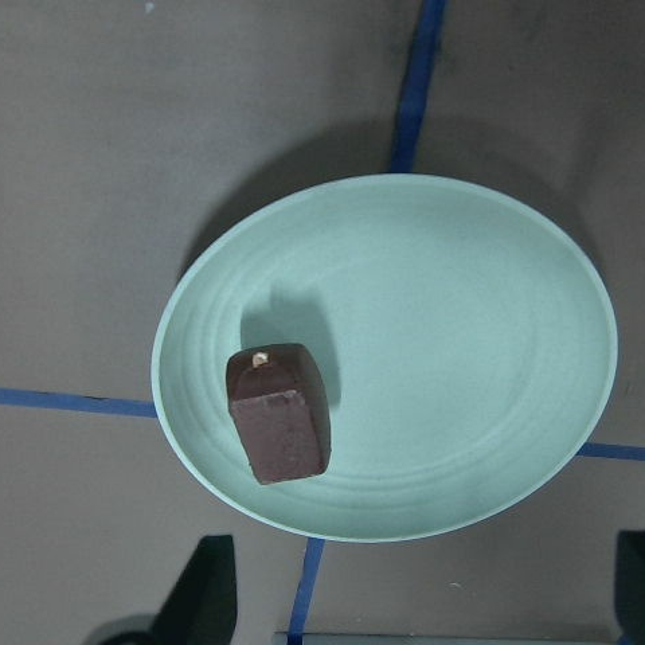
Measure the width of the plate from the image.
A. 19.1 centimeters B. 9.9 centimeters C. 36.9 centimeters D. 71.1 centimeters
A. 19.1 centimeters
Could you estimate how far the plate is from the camera?
A. 12.5 centimeters B. 130.8 centimeters C. 27.4 centimeters D. 59.9 centimeters
C. 27.4 centimeters
